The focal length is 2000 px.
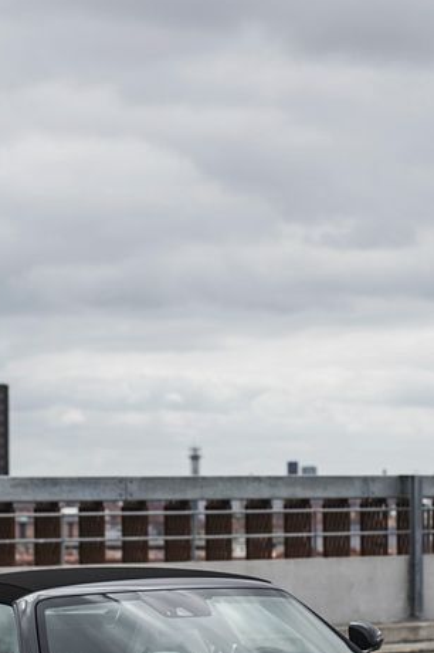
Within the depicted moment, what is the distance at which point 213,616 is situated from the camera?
7.66 metres

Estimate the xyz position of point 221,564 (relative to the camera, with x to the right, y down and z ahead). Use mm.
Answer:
(56, 2704, 22600)

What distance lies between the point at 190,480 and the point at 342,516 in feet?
7.18

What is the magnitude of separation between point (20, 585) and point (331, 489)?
15958 millimetres

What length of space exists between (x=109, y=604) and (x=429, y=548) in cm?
1726

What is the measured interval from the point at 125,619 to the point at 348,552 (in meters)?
16.5

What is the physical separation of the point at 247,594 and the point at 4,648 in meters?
1.02

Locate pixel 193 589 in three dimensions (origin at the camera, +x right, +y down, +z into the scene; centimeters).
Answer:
(-9, 104, 785)

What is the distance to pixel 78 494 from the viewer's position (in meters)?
21.8

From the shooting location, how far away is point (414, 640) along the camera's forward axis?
23.0 meters

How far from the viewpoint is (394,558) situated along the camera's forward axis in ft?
78.7

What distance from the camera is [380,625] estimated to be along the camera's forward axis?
76.2ft

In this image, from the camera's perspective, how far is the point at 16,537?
21502mm

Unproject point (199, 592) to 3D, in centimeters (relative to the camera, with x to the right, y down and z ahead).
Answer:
(-7, 105, 784)

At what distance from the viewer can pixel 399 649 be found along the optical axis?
21808 millimetres

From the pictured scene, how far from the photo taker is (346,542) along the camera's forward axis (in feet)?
78.2

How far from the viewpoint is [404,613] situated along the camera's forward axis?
2399 centimetres
